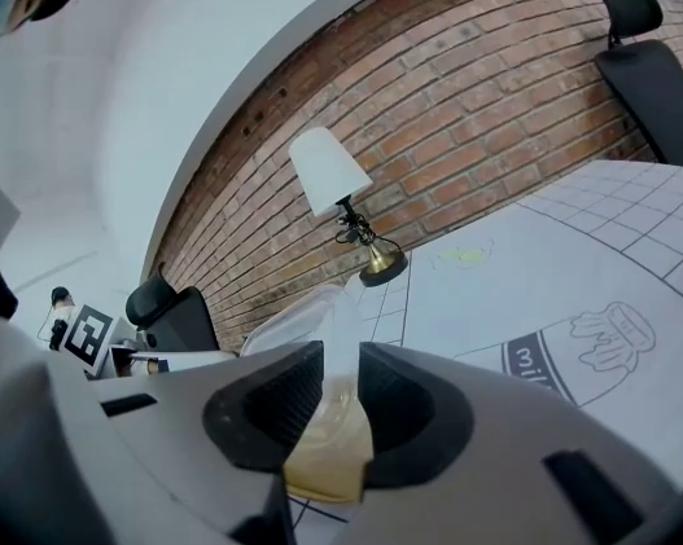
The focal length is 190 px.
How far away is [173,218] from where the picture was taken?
0.94 meters

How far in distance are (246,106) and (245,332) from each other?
3.791 feet

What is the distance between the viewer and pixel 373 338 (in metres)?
0.30

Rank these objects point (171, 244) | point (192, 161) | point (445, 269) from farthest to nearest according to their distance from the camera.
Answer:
point (171, 244) > point (192, 161) > point (445, 269)

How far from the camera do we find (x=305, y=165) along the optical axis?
1.281 ft

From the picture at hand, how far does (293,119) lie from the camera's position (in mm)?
491

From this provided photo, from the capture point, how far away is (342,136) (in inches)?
18.71

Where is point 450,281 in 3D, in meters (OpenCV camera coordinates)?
(0.183, 0.018, 0.308)

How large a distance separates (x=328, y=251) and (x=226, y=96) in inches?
23.63

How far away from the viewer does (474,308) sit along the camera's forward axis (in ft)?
0.74

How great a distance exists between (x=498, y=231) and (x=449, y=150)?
0.24 meters

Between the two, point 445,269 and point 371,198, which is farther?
point 371,198

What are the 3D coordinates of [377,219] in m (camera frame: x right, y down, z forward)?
(0.107, -0.155, 0.553)

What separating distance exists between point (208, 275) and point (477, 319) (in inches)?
48.86

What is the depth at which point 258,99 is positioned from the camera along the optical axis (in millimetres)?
484

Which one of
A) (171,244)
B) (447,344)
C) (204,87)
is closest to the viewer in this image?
(447,344)

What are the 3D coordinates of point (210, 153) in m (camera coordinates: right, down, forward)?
(-0.560, -0.494, 0.647)

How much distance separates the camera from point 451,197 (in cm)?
45.4

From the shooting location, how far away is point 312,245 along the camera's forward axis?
67.0cm

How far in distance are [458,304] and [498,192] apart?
1.253 ft

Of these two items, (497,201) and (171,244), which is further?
(171,244)

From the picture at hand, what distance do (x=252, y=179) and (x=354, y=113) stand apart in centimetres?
43.2

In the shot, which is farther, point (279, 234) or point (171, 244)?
point (171, 244)
